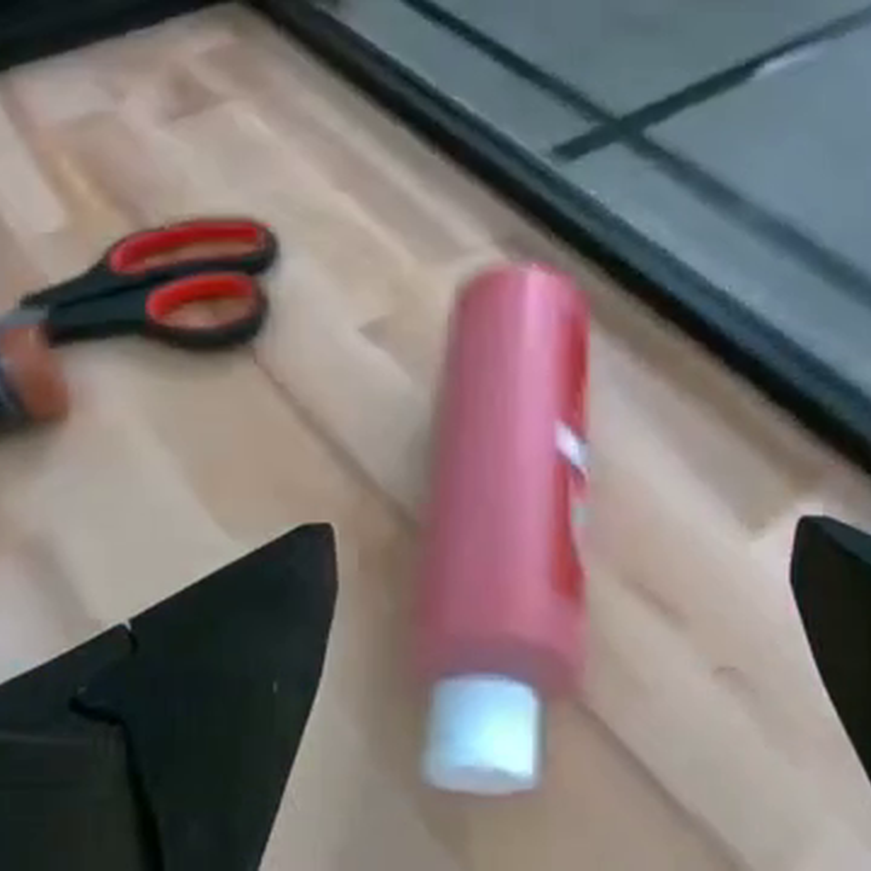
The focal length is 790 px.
How wide is the red paint tube at (499, 615), so I know how far to open the claw? Tell me briefly.
It measures about 4.2 centimetres.

distance from the red paint tube at (499, 615) to the red scissors at (182, 267)? Tell me briefly.
Roughly 21.7 centimetres.

What's the real length of the red paint tube at (499, 615), longest dimension? Tell me briefly.
It measures roughly 16.6 centimetres.

the depth at the red scissors at (182, 267)? Tell me briefly.
I'd estimate 32.3 centimetres.

What's the camera depth reading for the red paint tube at (499, 615)? Tell me briefly.
Roughly 19.6 centimetres from the viewpoint.

